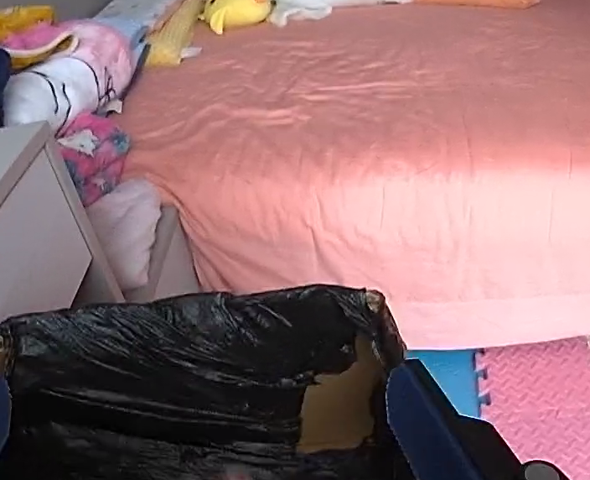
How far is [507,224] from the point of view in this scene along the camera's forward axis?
847 mm

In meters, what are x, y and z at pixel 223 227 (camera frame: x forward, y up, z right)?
(0.889, 0.021, -0.124)

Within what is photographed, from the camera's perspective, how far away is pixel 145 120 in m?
1.019

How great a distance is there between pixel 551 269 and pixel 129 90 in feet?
3.324

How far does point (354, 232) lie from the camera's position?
879mm

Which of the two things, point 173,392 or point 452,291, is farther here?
point 452,291

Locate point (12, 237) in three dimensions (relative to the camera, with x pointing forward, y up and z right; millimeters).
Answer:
(404, 2, -246)

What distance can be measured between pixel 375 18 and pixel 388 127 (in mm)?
619

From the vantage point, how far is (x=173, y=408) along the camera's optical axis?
1.407 ft

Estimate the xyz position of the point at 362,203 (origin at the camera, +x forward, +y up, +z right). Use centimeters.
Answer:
(85.8, 6.0, 11.4)

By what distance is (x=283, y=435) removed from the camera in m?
0.473

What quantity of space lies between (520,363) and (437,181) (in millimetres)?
485

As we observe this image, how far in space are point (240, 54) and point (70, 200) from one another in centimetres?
87.8

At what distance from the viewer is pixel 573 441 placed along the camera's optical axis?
868mm

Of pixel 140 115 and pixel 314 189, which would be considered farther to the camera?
pixel 140 115

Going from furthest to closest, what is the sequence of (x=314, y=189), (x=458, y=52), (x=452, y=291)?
(x=458, y=52), (x=452, y=291), (x=314, y=189)

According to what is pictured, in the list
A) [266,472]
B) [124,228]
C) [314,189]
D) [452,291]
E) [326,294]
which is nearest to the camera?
[326,294]

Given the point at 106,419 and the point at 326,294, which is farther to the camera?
the point at 106,419

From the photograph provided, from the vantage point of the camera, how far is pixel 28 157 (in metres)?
0.429

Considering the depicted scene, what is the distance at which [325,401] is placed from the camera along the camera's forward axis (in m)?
0.437

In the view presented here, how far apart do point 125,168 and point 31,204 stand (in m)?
0.465

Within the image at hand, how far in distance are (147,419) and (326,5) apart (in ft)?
4.475

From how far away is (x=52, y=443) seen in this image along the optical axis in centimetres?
39.5
